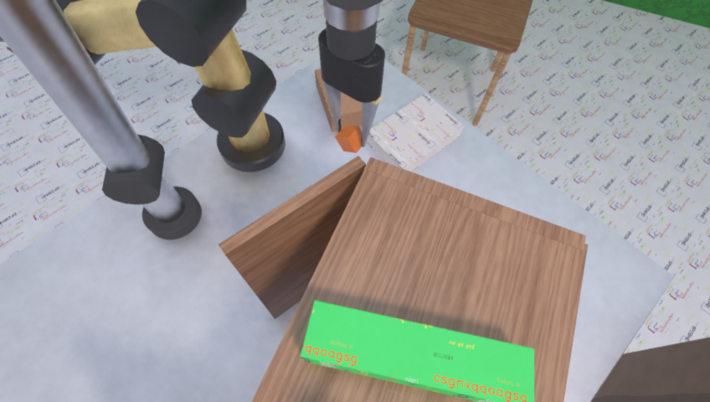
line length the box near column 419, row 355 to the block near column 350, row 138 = 0.36 m.
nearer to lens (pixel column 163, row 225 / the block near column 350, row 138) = The block near column 350, row 138.
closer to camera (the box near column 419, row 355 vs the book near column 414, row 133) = The box.
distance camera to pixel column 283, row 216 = 0.41 m.
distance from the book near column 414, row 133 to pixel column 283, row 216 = 0.49 m.
